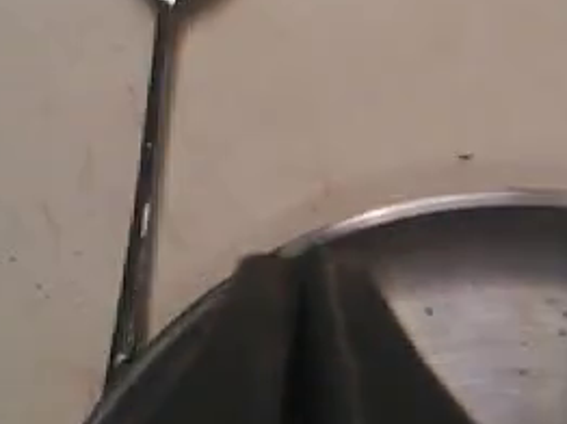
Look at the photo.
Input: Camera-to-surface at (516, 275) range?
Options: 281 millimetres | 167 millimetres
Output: 281 millimetres
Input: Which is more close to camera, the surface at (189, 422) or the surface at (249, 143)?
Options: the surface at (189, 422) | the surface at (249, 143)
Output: the surface at (189, 422)
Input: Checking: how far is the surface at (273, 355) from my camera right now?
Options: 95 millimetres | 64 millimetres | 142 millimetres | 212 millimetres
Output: 95 millimetres
